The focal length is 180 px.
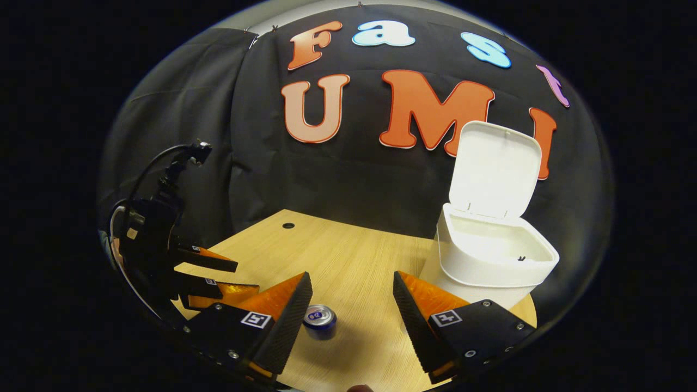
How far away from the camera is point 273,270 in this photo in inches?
17.49

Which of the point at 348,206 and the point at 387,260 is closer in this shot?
the point at 387,260

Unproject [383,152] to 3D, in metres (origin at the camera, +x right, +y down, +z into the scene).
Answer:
(0.116, -0.191, 0.576)

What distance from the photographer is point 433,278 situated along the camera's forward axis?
227 millimetres

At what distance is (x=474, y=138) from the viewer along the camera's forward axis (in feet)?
0.842

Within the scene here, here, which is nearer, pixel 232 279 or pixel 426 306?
pixel 426 306

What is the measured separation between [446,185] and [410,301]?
555mm

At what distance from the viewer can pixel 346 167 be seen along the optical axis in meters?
0.662

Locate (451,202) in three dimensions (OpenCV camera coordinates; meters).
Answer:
(0.215, 0.003, 0.326)

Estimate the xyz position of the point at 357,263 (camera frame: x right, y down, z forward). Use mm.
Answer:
(23, 222, 514)

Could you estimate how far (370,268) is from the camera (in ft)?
1.605

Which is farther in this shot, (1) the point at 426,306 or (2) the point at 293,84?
(2) the point at 293,84

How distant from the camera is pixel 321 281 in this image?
42.8 centimetres

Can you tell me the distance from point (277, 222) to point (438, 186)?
696 millimetres

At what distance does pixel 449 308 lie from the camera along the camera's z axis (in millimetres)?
73

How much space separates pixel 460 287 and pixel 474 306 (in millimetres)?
154

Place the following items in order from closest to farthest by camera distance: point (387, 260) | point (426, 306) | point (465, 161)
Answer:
point (426, 306) → point (465, 161) → point (387, 260)

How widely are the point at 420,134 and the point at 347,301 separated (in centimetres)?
58.4

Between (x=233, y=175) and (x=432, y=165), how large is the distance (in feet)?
2.790

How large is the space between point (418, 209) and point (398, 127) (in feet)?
1.121

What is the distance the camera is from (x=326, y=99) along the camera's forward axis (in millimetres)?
548

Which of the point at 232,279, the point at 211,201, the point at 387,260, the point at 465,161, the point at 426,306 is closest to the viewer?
the point at 426,306

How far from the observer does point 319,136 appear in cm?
63.7
